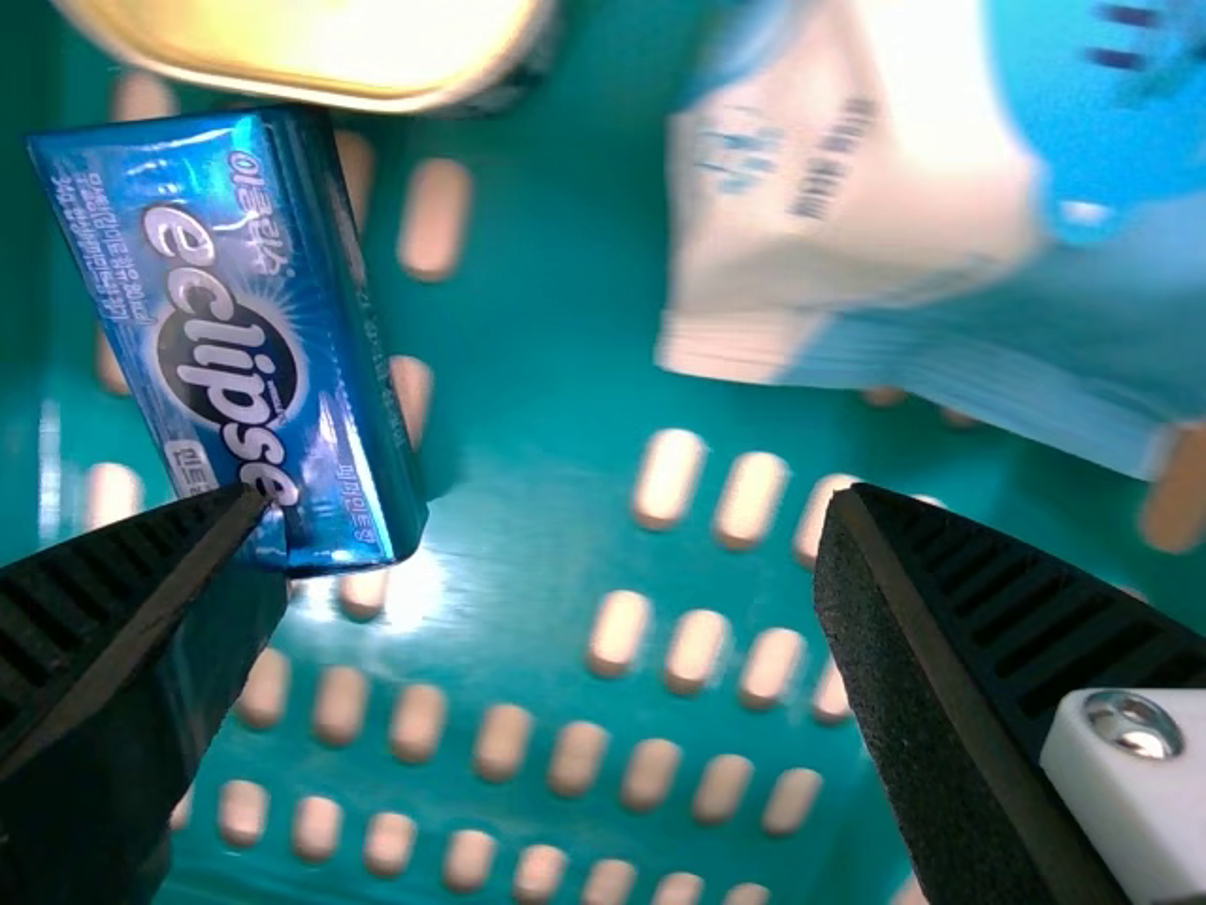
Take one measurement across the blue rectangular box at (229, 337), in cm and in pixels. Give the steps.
Real span ≈ 7.2 cm
Edge pixels: (174, 120), (289, 571)
Span in the image = √((289 − 174)² + (571 − 120)²) = 465 px
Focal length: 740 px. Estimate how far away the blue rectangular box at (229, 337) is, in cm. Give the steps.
Distance from the camera = focal length × real span ÷ span in the image = 740 × 7.2 ÷ 465 = 11.5 cm
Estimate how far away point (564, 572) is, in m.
0.158
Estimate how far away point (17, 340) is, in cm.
13.5
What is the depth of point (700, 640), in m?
0.164
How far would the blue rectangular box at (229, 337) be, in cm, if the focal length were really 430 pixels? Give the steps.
Distance from the camera = focal length × real span ÷ span in the image = 430 × 7.2 ÷ 465 = 6.7 cm
